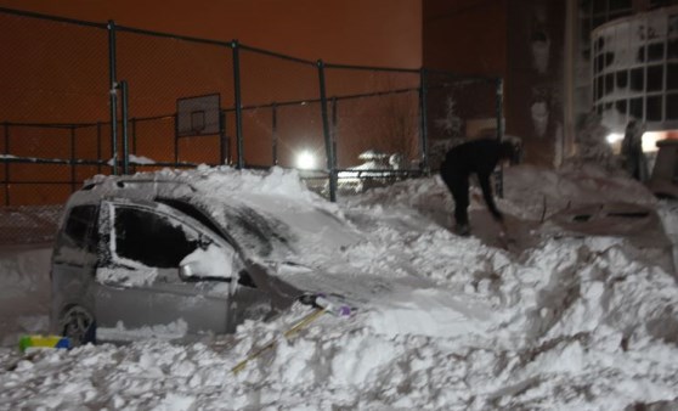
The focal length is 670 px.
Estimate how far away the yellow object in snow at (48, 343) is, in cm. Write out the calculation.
Opposite edges: (18, 344), (71, 341)
Real size ≈ 37.9 cm
Apparent size = √((71 − 18)² + (344 − 341)²) = 53 px
Depth = focal length × real size ÷ apparent size = 670 × 37.9 ÷ 53 = 479.1 cm
